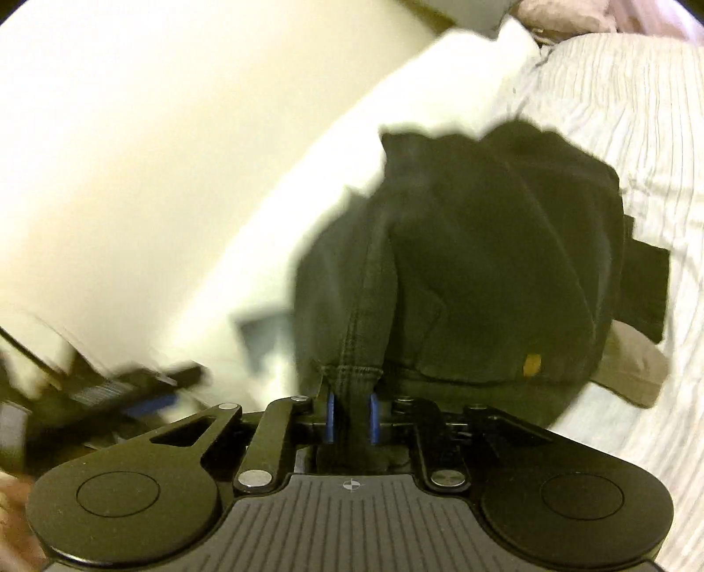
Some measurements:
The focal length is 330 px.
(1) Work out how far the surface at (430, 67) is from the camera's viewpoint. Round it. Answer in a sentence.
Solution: From where the picture was taken, the surface at (430, 67) is about 63 cm away.
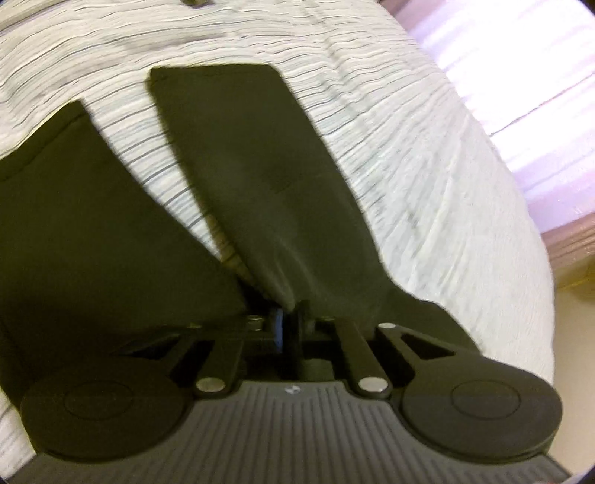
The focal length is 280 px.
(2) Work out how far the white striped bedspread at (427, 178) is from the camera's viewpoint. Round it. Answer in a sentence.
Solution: From where the picture was taken, the white striped bedspread at (427, 178) is about 37 cm away.
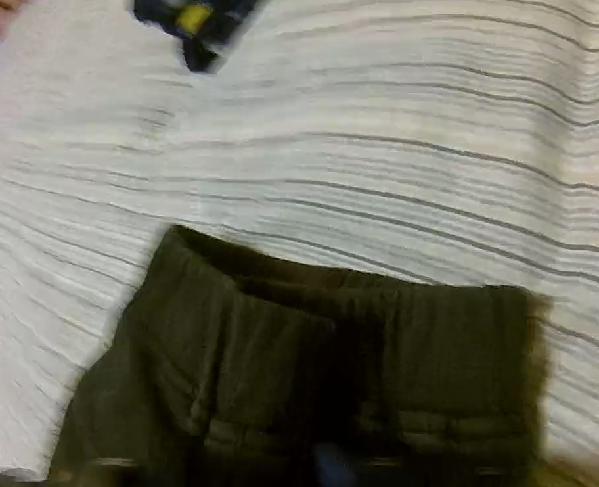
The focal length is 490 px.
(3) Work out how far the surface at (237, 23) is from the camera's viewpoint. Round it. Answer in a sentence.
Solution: From where the picture was taken, the surface at (237, 23) is about 31 cm away.
